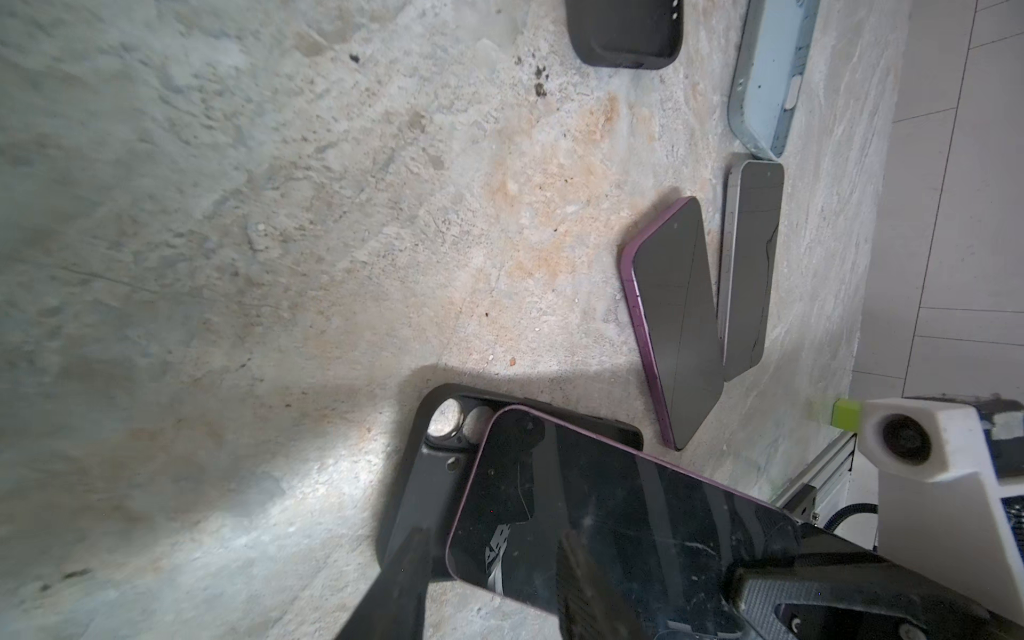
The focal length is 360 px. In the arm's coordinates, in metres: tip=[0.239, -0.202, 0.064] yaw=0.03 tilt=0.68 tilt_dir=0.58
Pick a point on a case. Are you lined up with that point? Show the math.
Case: pixel (438, 481)
Spot straight below the gripper: (413, 470)
Error right in the image ~ 0.011 m
Error up in the image ~ -0.007 m
Image right, in the arm's axes = (cos(yaw), sin(yaw)) = (cos(0.03), sin(0.03)) = (1.000, 0.030)
Image up, in the arm's axes = (-sin(yaw), cos(yaw)) = (-0.030, 1.000)
Move = error right * image right + error up * image up = 0.011 * (1.000, 0.030) + (-0.007) * (-0.030, 1.000) = (0.011, -0.007) m
Target = tip + move = (0.239, -0.202) + (0.011, -0.007) = (0.250, -0.209) m
Length of the move = sqrt(0.011**2 + (-0.007)**2) = 0.013 m
Lined up (within 0.02 m)? 0.013 < 0.02, so yes
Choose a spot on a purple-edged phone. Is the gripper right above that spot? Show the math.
Purple-edged phone: pixel (609, 500)
Spot straight below the gripper: (413, 470)
Error right in the image ~ 0.071 m
Error up in the image ~ -0.018 m
Image right, in the arm's axes = (cos(yaw), sin(yaw)) = (cos(0.03), sin(0.03)) = (1.000, 0.030)
Image up, in the arm's axes = (-sin(yaw), cos(yaw)) = (-0.030, 1.000)
Move = error right * image right + error up * image up = 0.071 * (1.000, 0.030) + (-0.018) * (-0.030, 1.000) = (0.072, -0.016) m
Target = tip + move = (0.239, -0.202) + (0.072, -0.016) = (0.311, -0.218) m
Length of the move = sqrt(0.072**2 + (-0.016)**2) = 0.074 m
Lined up (within 0.02 m)? 0.074 >= 0.02, so no
